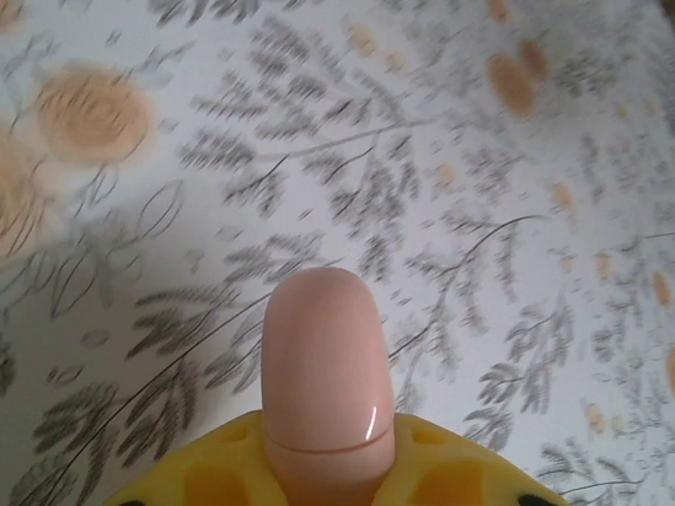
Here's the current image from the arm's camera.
[request] 3 in — is the point at 382,231 closer than that to the camera?
1: Yes
2: No
[reply] 2
[request] How far away does the charging case at 323,354 sit from the point where this was shot?
1: 1.3 in
2: 0.7 in
3: 2.7 in
4: 0.3 in
[reply] 3
[request] Estimate depth: the point at 218,227.
1: 2.7 in
2: 1.3 in
3: 0.6 in
4: 5.6 in
[reply] 4
[request] From the camera, how far is the point at 172,69?
1: 5.9 in
2: 3.1 in
[reply] 1
[request] The point at 433,264 — depth?
1: 10.8 in
2: 7.5 in
[reply] 2
[request] How far off is the point at 172,69 from the charging case at 323,354?
1: 4.7 in
2: 1.8 in
3: 2.9 in
[reply] 1
[request] distance camera the point at 667,450
1: 21.4 in
2: 10.0 in
3: 14.6 in
[reply] 2
[request] Please tell me the depth of the point at 536,214 as seen from the camera.
1: 6.8 in
2: 9.7 in
[reply] 2
